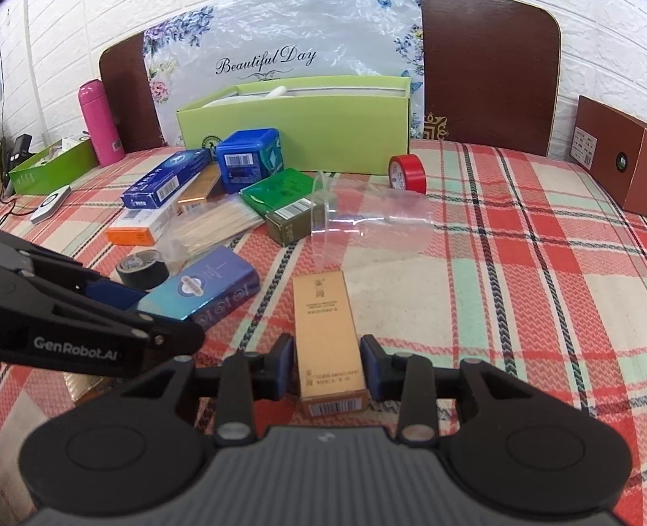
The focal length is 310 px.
(1) Where along the depth axis is the gold box at (x=327, y=325), counting from the camera (cm)? Roughly is fine.
Solution: 14
(2) If I'm looking through this camera, how far away is the spot at pixel (x=499, y=223) (cm)? Roughly is fine.
Solution: 26
(3) Find the distance between the spot at pixel (x=501, y=34) and the camera. Use cm. Roughly is fine.
Solution: 30
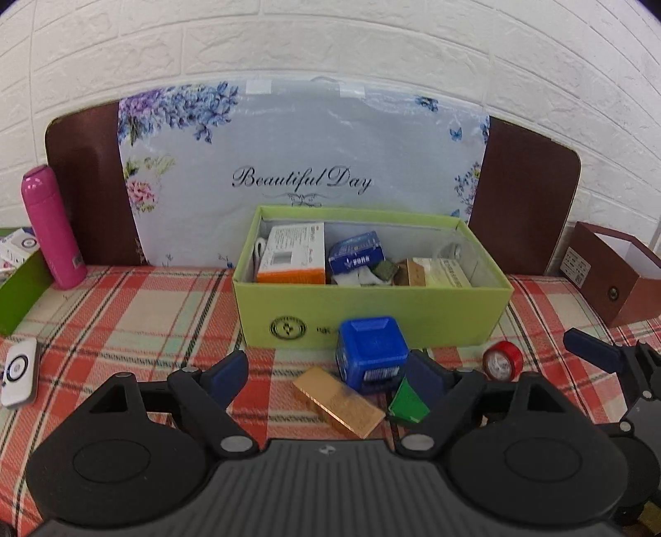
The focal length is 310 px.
(4) Where along the depth axis is the brown board at (x=524, y=198), counting from the camera (cm)? Roughly is fine.
Solution: 39
(5) If I'm looking through this camera, how far away is the red tape roll at (x=502, y=361) (cm)? Roughly is fine.
Solution: 28
(6) Find the distance between the floral bag at (x=297, y=165) and the camera. Use cm. Roughly is fine.
Solution: 36
